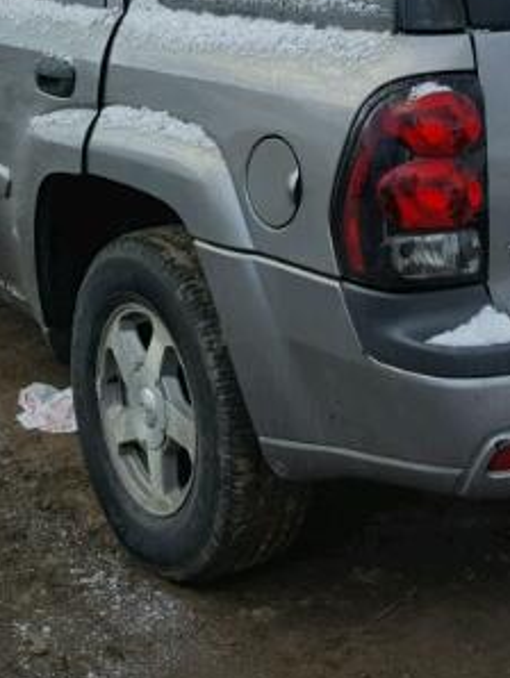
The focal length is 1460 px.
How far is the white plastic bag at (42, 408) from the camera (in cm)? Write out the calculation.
Opposite edges: (15, 415), (75, 415)
Real size: about 17.1 cm
Size in pixels = 75 - 15 = 60 px
Distance from the camera = focal length * real size / size in pixels = 1460 * 17.1 / 60 = 416.1 cm
